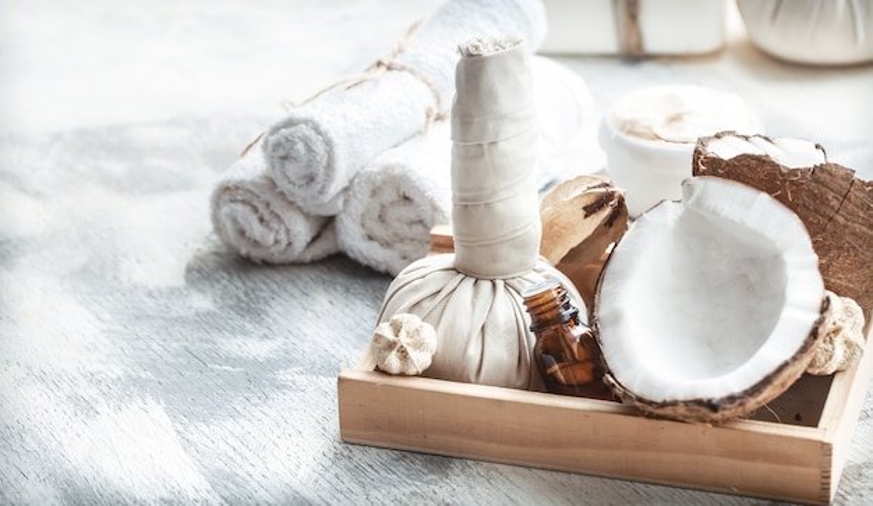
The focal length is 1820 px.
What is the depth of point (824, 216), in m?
0.92
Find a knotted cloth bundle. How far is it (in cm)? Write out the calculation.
Location: (486, 230)
Edges: (472, 381), (505, 38)
Size in the image = sqrt((505 - 472)**2 + (381 - 38)**2) = 345 px
Actual size ~ 17.6 cm
Depth = focal length * actual size / size in the image = 1820 * 17.6 / 345 = 92.8 cm
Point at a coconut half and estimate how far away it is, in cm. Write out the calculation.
Location: (710, 303)
Edges: (646, 411), (771, 197)
Size in the image = sqrt((771 - 646)**2 + (411 - 197)**2) = 248 px
Actual size ~ 12.3 cm
Depth = focal length * actual size / size in the image = 1820 * 12.3 / 248 = 90.3 cm
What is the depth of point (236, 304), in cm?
112.1
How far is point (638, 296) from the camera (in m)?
0.91
